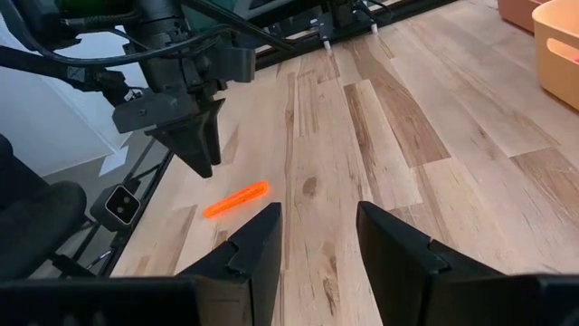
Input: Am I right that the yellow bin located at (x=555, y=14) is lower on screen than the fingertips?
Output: no
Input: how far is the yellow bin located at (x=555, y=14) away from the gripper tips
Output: 37.6 centimeters
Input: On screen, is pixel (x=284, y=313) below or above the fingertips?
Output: below
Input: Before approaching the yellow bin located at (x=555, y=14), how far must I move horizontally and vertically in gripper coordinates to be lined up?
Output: 26.6 centimeters to the right; 9.4 centimeters up
